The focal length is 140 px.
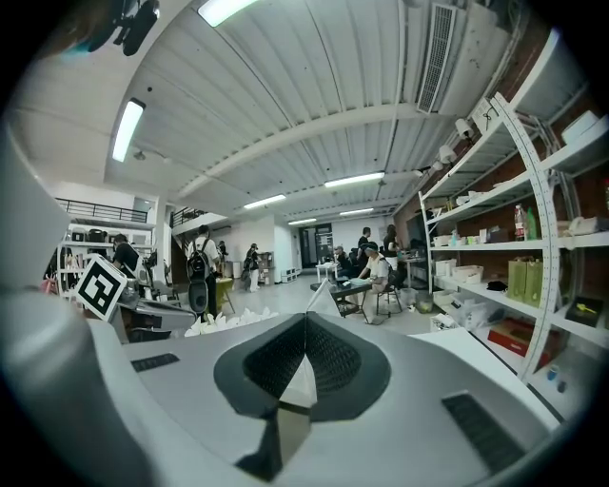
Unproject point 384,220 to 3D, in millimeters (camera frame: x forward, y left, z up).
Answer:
(4935, -2968, 870)

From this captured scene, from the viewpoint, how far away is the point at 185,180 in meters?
2.544

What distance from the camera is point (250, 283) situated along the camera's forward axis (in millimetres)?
4471

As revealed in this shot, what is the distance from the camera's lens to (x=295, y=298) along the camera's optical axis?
353.9cm

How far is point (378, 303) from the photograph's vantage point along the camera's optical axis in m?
2.125

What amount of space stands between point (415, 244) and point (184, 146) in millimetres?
4986

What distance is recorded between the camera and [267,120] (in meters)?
1.594

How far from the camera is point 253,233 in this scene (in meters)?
5.486

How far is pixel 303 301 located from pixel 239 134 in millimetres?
3503

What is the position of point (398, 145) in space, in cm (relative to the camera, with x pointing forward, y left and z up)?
(207.7, -171.3, 181.3)

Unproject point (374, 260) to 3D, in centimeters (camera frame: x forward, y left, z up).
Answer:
(221.6, -113.3, -27.0)

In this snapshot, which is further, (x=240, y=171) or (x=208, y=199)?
(x=208, y=199)

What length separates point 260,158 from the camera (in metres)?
2.384

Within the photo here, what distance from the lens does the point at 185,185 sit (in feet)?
8.916

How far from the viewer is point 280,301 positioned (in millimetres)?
3318

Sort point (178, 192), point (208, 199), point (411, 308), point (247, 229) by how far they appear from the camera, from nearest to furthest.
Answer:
1. point (411, 308)
2. point (178, 192)
3. point (208, 199)
4. point (247, 229)

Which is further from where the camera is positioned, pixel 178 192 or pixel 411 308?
pixel 178 192

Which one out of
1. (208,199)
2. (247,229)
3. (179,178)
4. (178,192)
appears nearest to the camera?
(179,178)

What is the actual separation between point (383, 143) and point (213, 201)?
4529mm

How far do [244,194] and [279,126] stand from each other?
2.411 meters

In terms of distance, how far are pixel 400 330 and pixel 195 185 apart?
4484 mm

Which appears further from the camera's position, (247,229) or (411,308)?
(247,229)

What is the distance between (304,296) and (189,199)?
4128 mm
